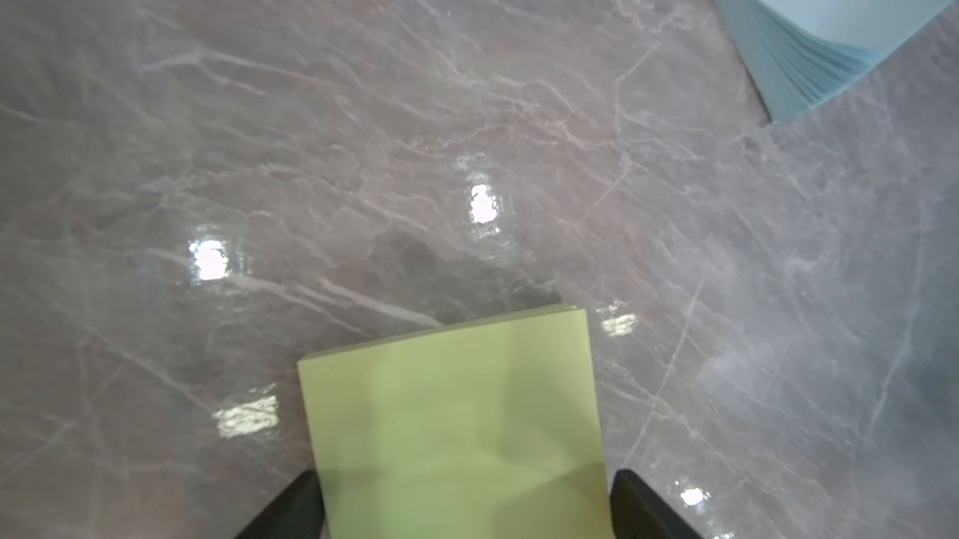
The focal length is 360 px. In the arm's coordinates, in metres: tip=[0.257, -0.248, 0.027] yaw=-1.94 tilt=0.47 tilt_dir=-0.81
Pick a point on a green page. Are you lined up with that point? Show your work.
Green page: at (454, 416)
Where the gripper would land: (469, 489)
Error right in the picture: about -0.004 m
Error up in the picture: about 0.019 m
Picture right, in the arm's axes = (cos(yaw), sin(yaw)) = (cos(-1.94), sin(-1.94)) = (-0.361, -0.933)
Picture up, in the arm's axes = (-sin(yaw), cos(yaw)) = (0.933, -0.361)
Move = error right * picture right + error up * picture up = -0.004 * (-0.361, -0.933) + 0.019 * (0.933, -0.361) = (0.019, -0.003) m
New position = tip + move = (0.257, -0.248) + (0.019, -0.003) = (0.276, -0.251) m
Distance to move = sqrt(0.019^2 + (-0.003)^2) = 0.019 m
Lined up (within 0.02 m)? 0.019 < 0.02, so yes
